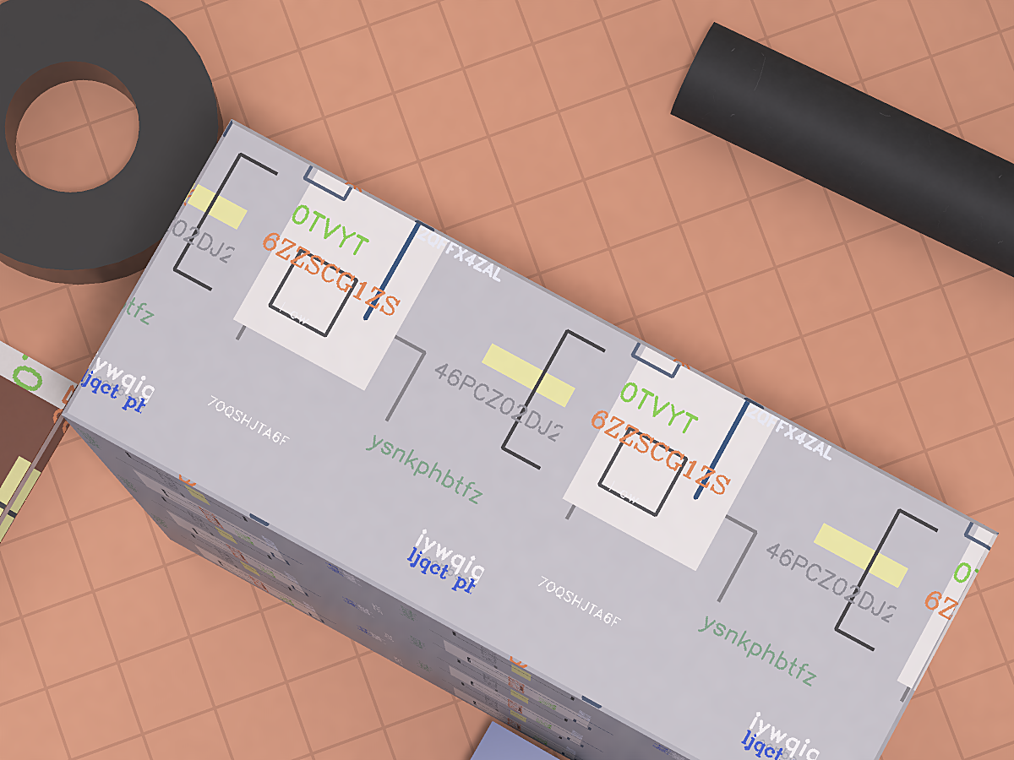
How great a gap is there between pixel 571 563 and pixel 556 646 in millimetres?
15

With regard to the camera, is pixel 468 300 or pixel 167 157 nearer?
pixel 468 300

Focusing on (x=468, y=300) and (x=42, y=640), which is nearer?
(x=468, y=300)

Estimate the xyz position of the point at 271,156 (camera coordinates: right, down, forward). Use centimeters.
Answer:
(-4.3, -4.1, 64.0)

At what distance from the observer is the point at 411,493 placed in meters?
0.631

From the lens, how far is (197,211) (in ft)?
2.096

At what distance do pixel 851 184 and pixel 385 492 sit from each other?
0.238 metres

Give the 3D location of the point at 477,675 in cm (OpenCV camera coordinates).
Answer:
(-0.6, 6.0, 71.3)

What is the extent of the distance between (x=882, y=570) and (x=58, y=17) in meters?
0.300

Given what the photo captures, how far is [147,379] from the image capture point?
0.634 meters

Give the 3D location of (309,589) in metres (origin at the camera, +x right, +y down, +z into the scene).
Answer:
(-0.041, 0.044, 0.736)

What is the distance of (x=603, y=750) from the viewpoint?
2.395 ft

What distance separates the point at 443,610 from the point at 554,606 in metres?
0.020

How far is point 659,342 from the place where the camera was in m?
0.848

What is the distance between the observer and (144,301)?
2.087 feet

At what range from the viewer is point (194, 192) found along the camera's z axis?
0.639 meters

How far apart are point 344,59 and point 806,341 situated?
13.2 cm

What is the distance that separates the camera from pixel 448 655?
2.311 feet

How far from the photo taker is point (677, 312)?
849 mm

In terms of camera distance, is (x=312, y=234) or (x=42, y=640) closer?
(x=312, y=234)

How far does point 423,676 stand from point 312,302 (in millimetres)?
208
